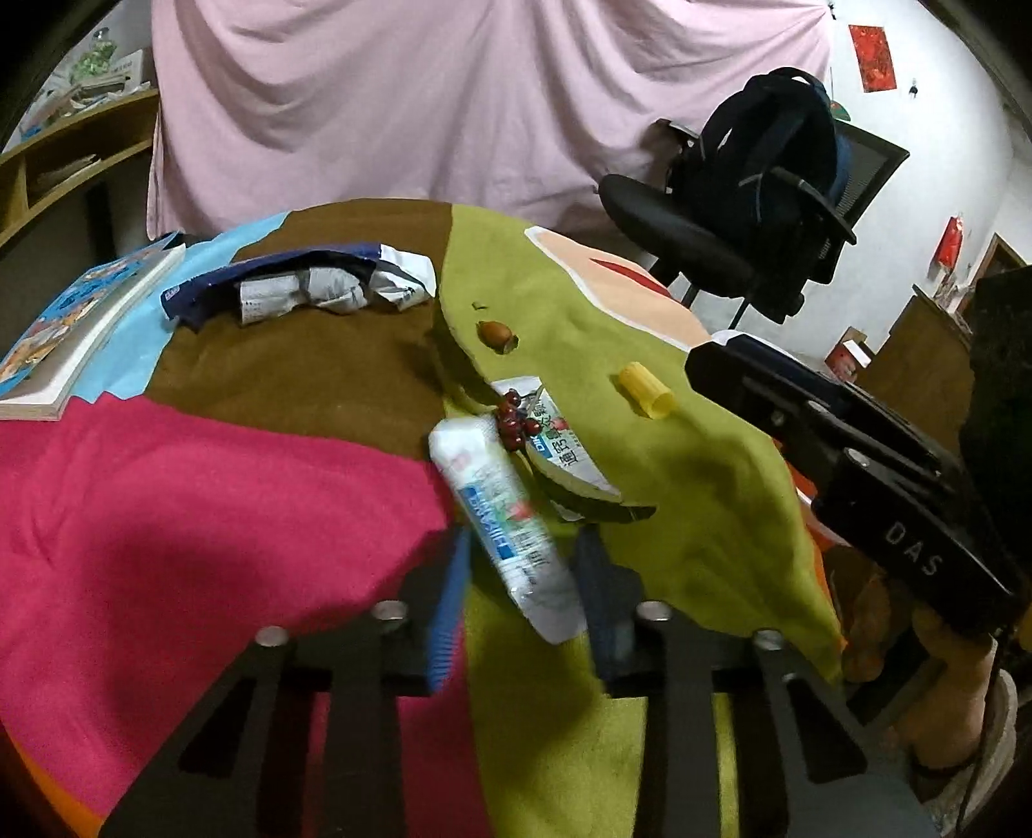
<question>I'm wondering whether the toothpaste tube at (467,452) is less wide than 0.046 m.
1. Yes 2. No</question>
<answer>1</answer>
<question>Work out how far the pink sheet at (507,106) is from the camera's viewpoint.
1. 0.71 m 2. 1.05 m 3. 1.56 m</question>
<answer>1</answer>
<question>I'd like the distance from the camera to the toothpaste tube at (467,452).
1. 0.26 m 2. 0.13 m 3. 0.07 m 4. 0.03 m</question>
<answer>2</answer>
